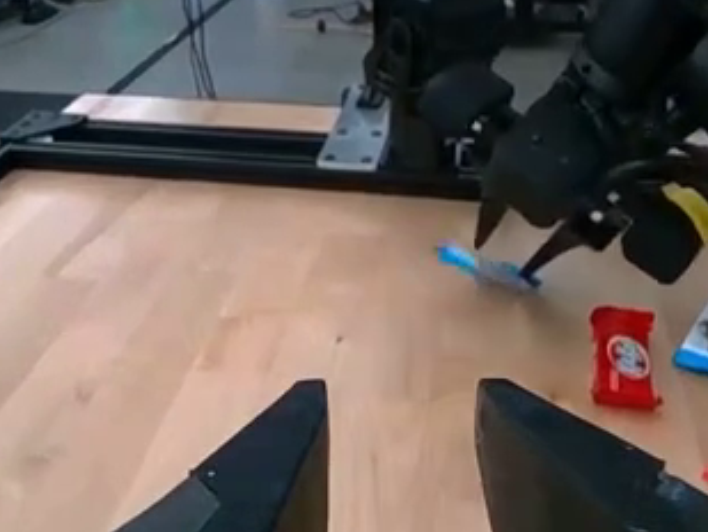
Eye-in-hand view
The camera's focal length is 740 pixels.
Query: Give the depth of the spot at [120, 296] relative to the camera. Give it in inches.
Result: About 19.7 in.
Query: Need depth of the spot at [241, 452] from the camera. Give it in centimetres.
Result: About 7.9 cm.
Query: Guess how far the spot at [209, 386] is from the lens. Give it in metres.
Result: About 0.426 m.
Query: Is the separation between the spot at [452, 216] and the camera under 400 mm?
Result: No.
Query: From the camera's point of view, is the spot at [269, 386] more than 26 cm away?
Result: Yes.
